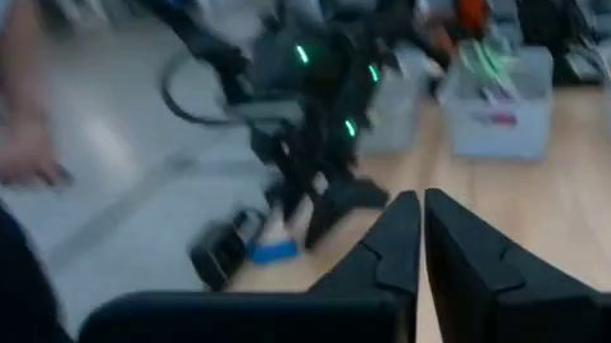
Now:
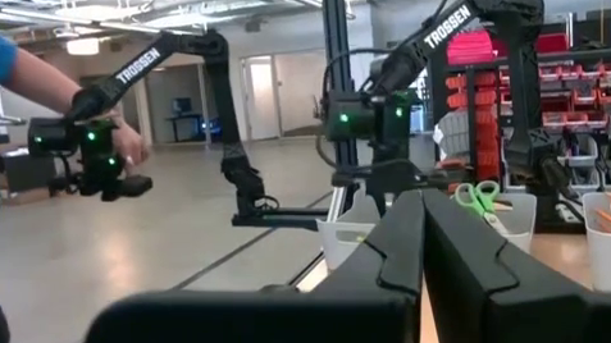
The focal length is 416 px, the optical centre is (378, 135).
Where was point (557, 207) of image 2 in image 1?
[566, 57]
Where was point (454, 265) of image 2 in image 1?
on the gripper
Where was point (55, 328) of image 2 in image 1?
[69, 214]
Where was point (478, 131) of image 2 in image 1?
out of view
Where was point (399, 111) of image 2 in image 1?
moved
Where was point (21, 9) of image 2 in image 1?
out of view
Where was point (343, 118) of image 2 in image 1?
moved
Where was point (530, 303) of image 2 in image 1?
on the gripper
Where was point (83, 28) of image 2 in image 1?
out of view
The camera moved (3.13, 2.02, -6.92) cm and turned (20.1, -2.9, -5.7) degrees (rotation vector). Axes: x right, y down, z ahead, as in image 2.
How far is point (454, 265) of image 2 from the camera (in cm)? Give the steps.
Match in image 1: it moves with the camera, so can't triangulate
Depth ~ 7.3 cm
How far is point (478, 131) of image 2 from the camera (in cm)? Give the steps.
Match in image 1: out of view, so can't triangulate
Depth ~ 274.5 cm
